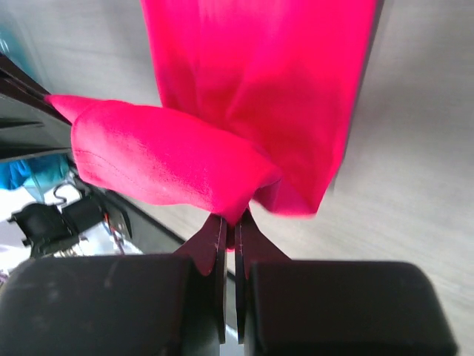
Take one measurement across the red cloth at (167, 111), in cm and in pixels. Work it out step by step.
True size ≈ 18.0 cm
Opposite edges: (60, 111), (350, 111)
Size in the image = 350 − 60 = 290 px
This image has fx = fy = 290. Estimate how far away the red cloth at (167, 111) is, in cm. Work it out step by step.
Distance from the camera = focal length × true size ÷ size in the image = 290 × 18.0 ÷ 290 = 18.0 cm
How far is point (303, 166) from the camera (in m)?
0.190
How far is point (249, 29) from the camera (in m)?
0.179
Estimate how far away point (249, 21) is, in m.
0.177
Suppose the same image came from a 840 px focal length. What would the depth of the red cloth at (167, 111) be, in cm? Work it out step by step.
Distance from the camera = focal length × true size ÷ size in the image = 840 × 18.0 ÷ 290 = 52.1 cm
